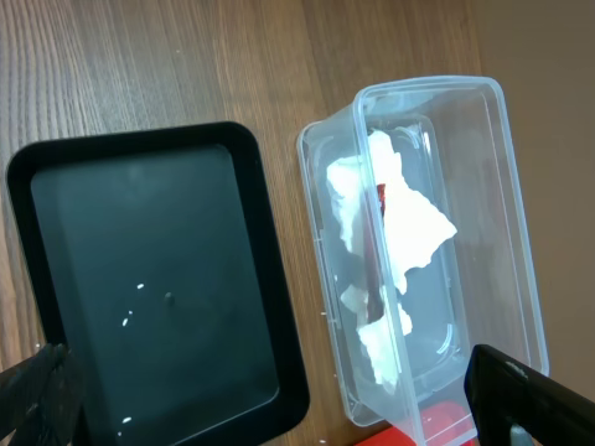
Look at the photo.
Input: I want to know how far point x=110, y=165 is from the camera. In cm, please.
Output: 32 centimetres
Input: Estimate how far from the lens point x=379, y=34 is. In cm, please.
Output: 47 centimetres
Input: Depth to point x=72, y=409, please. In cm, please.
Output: 9 centimetres
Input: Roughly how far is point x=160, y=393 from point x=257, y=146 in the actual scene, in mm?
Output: 230 millimetres
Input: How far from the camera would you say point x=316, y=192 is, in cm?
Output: 41 centimetres
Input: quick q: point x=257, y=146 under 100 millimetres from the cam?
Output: No
